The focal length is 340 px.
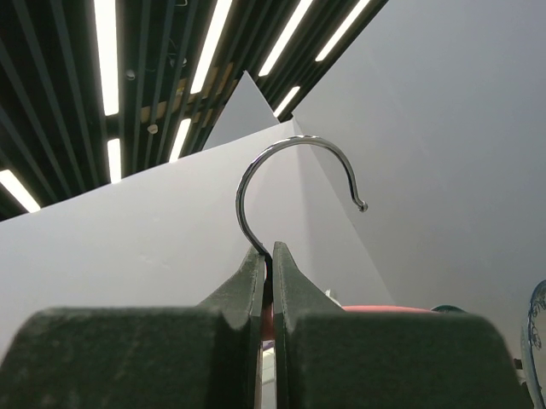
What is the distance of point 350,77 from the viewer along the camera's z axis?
0.953m

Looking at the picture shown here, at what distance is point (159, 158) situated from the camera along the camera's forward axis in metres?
3.972

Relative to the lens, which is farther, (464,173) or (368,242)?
(368,242)

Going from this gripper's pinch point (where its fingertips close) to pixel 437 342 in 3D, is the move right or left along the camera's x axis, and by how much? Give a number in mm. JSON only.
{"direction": "right", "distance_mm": 17}

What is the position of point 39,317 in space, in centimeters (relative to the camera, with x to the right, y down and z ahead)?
(-2.4, 1.1, 3.4)

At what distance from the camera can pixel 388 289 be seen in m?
1.154

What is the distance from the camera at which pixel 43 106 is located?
90.95 inches

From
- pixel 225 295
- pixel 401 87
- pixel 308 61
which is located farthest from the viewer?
pixel 308 61

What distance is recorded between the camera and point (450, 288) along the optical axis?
3.103 feet

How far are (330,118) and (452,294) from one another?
2.101 ft

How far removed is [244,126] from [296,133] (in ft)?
1.105

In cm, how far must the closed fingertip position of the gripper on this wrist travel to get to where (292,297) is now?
6.4

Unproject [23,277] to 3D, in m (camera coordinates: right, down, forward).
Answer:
(-0.594, 0.164, 0.788)

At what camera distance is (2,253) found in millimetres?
787

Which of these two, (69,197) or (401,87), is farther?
(69,197)

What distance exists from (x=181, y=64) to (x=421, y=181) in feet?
7.203

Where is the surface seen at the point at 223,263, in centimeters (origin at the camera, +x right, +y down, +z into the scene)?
(-14.7, 16.2, 98.0)

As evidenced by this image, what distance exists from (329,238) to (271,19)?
2221mm

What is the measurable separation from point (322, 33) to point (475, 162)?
2937 millimetres

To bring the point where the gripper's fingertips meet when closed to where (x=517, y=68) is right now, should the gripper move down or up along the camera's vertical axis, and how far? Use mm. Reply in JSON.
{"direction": "up", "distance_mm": 287}

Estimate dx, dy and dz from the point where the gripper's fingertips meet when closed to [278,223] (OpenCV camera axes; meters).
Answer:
(0.018, 0.030, 0.927)

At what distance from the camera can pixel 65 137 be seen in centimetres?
268.9

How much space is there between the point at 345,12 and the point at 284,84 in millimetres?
1035

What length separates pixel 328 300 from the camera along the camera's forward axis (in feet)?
0.272

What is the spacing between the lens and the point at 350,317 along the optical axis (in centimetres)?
3.4

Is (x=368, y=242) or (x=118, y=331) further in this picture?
(x=368, y=242)

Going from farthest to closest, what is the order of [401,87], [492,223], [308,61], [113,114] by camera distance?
[308,61] > [113,114] > [401,87] > [492,223]
